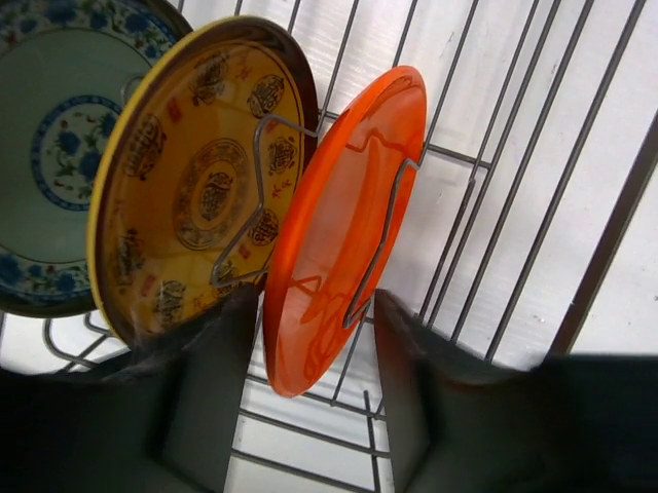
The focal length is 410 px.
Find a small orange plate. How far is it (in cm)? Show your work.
Pixel: (344, 226)
Edge pixels: (274, 388), (407, 65)
Size in pixels = √((407 − 274)² + (388 − 65)²) = 349 px
True size ≈ 12.7 cm
Distance = focal length × true size / size in pixels = 410 × 12.7 / 349 = 14.9 cm
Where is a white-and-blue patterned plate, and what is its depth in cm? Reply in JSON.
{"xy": [51, 154], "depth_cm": 16.7}
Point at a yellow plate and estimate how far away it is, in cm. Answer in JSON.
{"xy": [200, 175], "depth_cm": 17.2}
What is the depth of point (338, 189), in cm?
14.0
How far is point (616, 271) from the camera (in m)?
0.258
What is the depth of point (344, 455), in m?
0.292
